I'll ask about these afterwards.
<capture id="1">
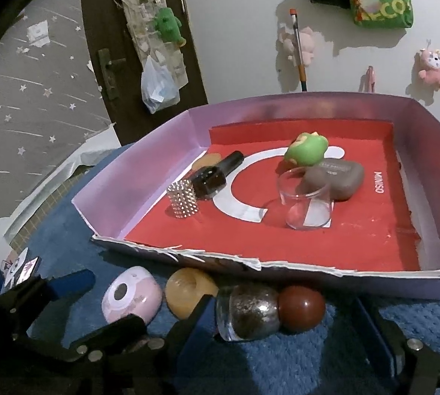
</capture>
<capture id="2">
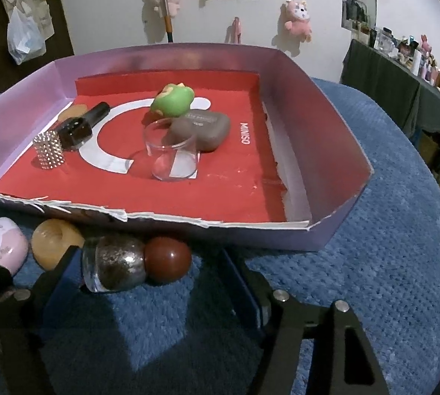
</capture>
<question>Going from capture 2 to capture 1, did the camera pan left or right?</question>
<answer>left</answer>
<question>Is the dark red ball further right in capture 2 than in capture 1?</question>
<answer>no</answer>
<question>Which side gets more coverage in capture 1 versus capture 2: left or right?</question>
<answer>left</answer>
